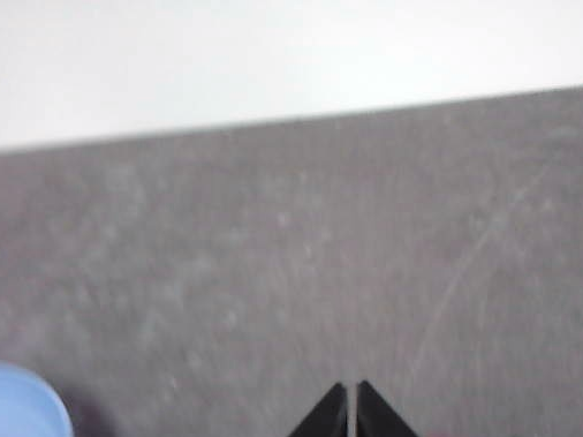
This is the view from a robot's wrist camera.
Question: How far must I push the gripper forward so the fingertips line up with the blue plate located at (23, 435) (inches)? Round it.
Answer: 5 in

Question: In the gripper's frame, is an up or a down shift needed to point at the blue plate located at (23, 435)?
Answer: Down

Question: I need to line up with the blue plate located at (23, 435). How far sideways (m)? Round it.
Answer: Left by 0.17 m

